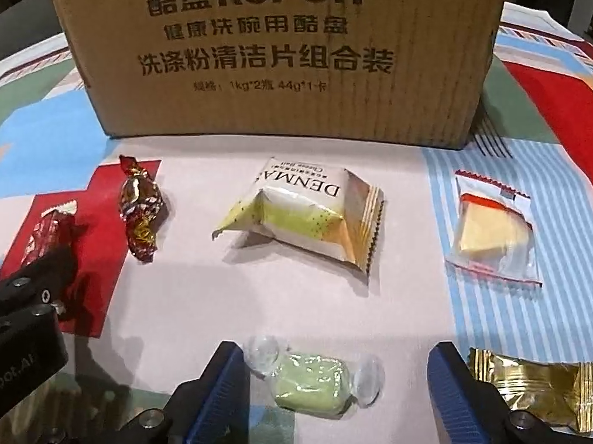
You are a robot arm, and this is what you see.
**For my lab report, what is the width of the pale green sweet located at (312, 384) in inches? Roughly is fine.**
1

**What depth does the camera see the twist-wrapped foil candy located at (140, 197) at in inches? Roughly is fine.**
6

